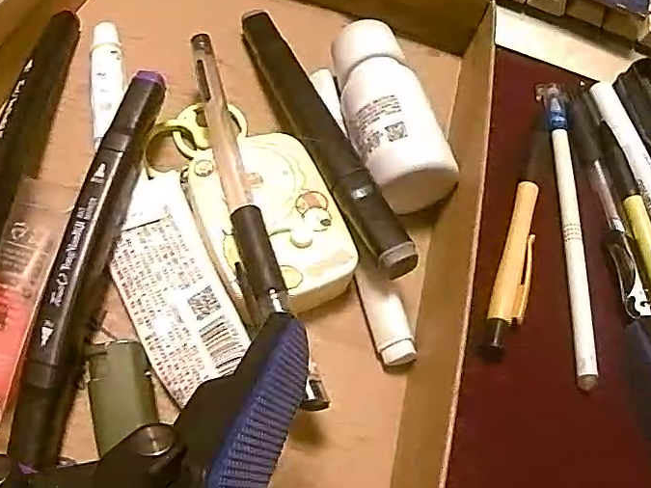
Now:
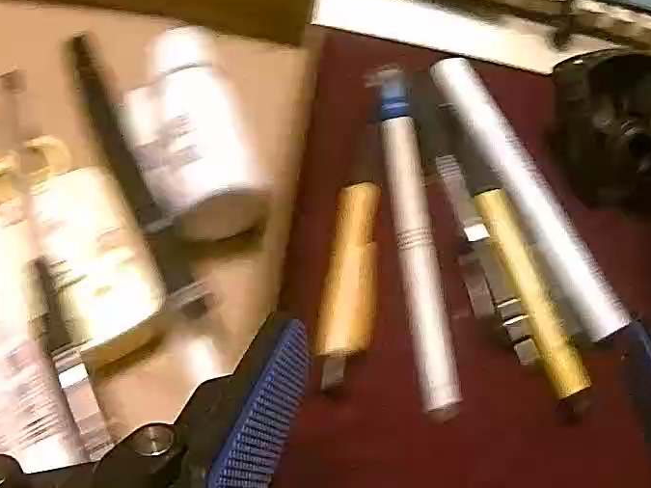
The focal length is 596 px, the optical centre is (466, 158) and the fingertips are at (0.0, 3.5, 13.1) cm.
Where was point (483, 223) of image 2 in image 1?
[625, 225]
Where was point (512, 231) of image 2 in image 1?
[648, 234]
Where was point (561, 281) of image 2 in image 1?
out of view
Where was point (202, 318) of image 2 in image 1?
[397, 279]
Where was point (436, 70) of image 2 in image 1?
[588, 92]
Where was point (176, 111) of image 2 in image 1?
[381, 92]
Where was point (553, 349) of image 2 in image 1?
out of view
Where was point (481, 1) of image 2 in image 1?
[613, 35]
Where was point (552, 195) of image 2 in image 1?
out of view
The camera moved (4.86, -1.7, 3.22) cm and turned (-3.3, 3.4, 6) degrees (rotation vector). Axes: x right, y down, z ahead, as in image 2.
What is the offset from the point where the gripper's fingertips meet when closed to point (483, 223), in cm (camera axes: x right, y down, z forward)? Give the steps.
Match in image 1: (625, 225)
Lens distortion: small
With the camera's turn undone = (625, 225) rotated by (3.3, -3.4, -6) degrees = (591, 175)
Shift in x = 591 - 483 = 108 px
Pixels from centre = 591 - 466 = 125 px
Depth = (focal length × move right - pixels from centre × move ahead) / shift = (596 × 4.86 - 125 × 3.22) / 108 = (2896.56 - 402.5) / 108 = 2494.06 / 108 = 23.1 cm
Right of the camera = (x - centre x) × depth / focal length = (483 - 466) × 23.1 / 596 = 0.7 cm
Down from the camera = (y - centre y) × depth / focal length = (223 - 158) × 23.1 / 596 = 2.5 cm
Offset = (right, down, depth) - fingertips = (0.7, 2.5, 23.1) - (0.0, 3.5, 13.1) = (0.7, -1.0, 10.0) cm
Is that point where the fingertips would close? no
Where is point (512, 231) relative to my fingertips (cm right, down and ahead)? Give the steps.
Match in image 1: (648, 234)
Lens distortion: too large to triangulate
Depth ≈ 22.2 cm
Right of the camera = (x - centre x) × depth / focal length = (512 - 466) × 22.2 / 596 = 1.7 cm
Down from the camera = (y - centre y) × depth / focal length = (231 - 158) × 22.2 / 596 = 2.7 cm
Offset = (right, down, depth) - fingertips = (1.7, 2.7, 22.2) - (0.0, 3.5, 13.1) = (1.7, -0.8, 9.1) cm
Is that point where the fingertips would close? no
